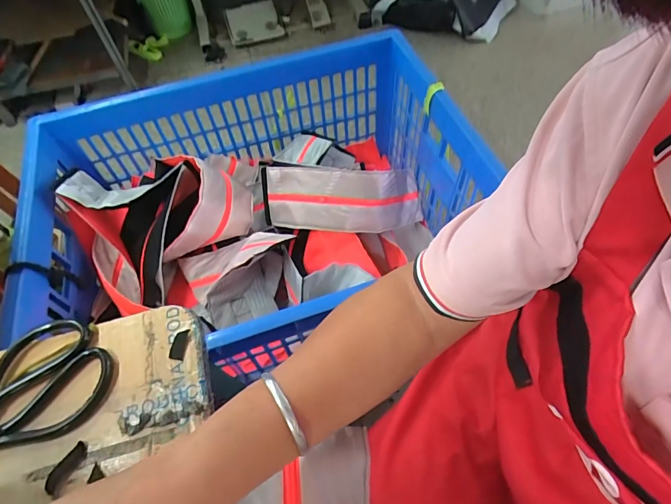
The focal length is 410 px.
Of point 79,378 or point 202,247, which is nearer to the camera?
point 79,378

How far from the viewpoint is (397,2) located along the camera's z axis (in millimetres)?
2290

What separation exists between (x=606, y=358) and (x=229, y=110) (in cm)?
89.3

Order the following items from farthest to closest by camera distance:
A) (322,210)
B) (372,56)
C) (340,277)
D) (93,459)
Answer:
1. (372,56)
2. (322,210)
3. (340,277)
4. (93,459)

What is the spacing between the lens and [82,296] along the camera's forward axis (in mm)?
761

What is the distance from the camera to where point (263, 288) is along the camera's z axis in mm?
845

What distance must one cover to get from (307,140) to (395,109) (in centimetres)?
26.4

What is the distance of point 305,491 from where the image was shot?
293 mm

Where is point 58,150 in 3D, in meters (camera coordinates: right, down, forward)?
(-0.590, -0.216, 0.872)

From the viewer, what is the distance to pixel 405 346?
0.316m

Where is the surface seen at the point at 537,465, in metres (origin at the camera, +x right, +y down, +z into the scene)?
(0.213, 0.224, 0.430)

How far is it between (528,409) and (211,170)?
0.670 metres

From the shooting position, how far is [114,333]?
1.258 ft

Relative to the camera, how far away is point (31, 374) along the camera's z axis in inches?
14.45

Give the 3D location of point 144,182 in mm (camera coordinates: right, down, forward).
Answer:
(-415, -150, 887)

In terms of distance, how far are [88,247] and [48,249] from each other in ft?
0.355

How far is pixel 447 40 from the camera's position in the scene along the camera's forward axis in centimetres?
195.5

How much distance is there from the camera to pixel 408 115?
100.2 centimetres

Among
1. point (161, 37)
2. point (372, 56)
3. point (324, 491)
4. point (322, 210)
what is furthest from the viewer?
point (161, 37)

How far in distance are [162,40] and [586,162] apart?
2.390m

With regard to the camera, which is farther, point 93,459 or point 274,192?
point 274,192

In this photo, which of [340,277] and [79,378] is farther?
[340,277]

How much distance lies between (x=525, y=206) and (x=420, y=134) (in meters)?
0.755
